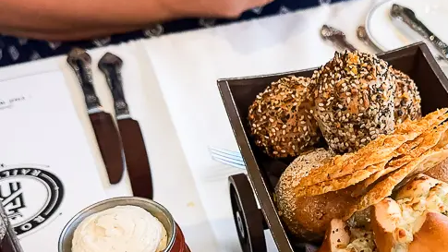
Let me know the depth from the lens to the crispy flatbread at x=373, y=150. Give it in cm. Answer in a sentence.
The camera sees the crispy flatbread at x=373, y=150 at a depth of 60.9 centimetres.

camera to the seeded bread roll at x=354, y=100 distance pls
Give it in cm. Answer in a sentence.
The seeded bread roll at x=354, y=100 has a depth from the camera of 63.6 centimetres.

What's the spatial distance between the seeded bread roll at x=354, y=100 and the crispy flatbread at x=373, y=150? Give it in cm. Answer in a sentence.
The Euclidean distance from the seeded bread roll at x=354, y=100 to the crispy flatbread at x=373, y=150 measures 4.7 centimetres.

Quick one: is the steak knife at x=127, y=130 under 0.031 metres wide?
Yep.

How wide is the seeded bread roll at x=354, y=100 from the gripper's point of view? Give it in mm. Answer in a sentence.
In reality, the seeded bread roll at x=354, y=100 is 72 millimetres wide.

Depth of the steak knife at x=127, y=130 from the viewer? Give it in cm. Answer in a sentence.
From where the picture was taken, the steak knife at x=127, y=130 is about 87.8 centimetres away.

